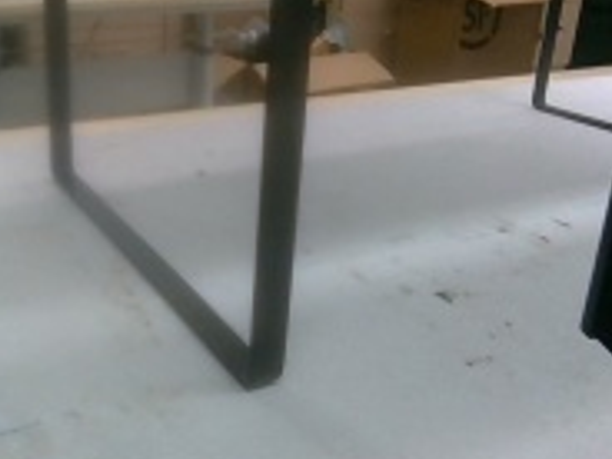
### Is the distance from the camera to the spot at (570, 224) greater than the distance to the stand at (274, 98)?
Yep.

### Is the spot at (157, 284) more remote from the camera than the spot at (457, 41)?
Nope.

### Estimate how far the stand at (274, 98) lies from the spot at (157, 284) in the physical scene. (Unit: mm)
113 mm.

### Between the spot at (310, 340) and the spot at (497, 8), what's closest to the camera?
The spot at (310, 340).

